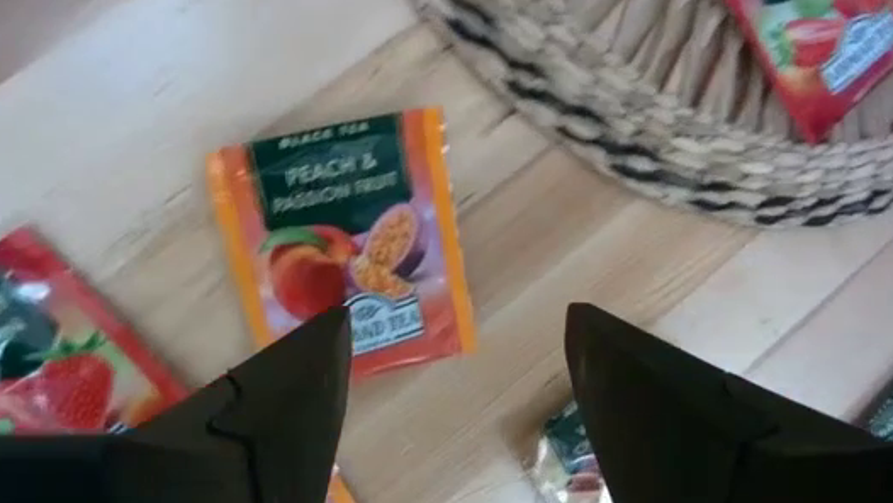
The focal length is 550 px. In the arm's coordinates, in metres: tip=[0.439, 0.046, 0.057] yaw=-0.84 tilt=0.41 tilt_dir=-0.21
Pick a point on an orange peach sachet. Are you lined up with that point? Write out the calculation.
Orange peach sachet: at (350, 240)
Where the gripper would land: (386, 282)
Error right in the picture ≈ -0.011 m
Error up in the picture ≈ 0.013 m
Picture right, in the arm's axes = (cos(yaw), sin(yaw)) = (cos(-0.84), sin(-0.84)) = (0.667, -0.745)
Picture up, in the arm's axes = (-sin(yaw), cos(yaw)) = (0.745, 0.667)
Move = error right × picture right + error up × picture up = -0.011 × (0.667, -0.745) + 0.013 × (0.745, 0.667) = (0.002, 0.017) m
Target = tip + move = (0.439, 0.046) + (0.002, 0.017) = (0.441, 0.063) m
Length of the move = √(0.002² + 0.017²) = 0.017 m
Lined up (within 0.02 m)? 0.017 < 0.02, so yes
